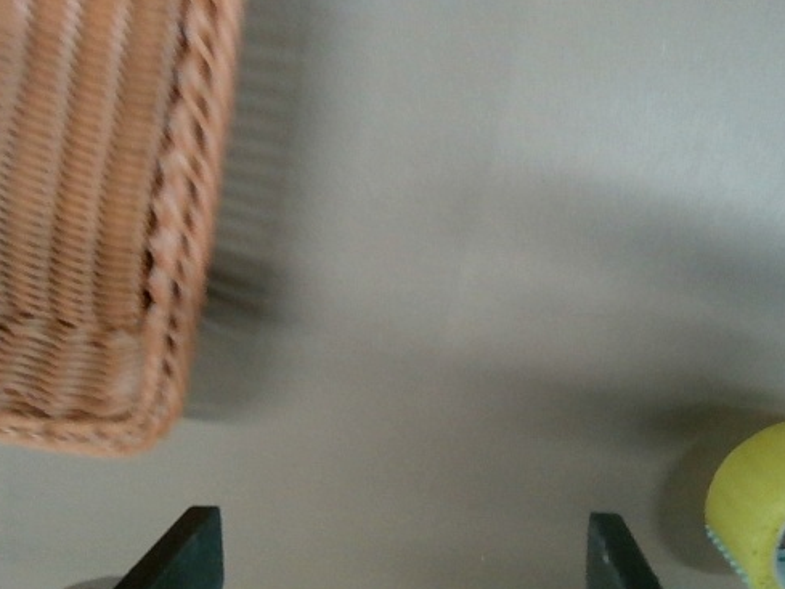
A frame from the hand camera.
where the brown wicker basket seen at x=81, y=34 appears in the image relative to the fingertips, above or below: Above.
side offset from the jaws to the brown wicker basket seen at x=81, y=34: Left by 15.2 cm.
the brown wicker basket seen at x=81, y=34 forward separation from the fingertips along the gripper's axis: 12.6 cm.
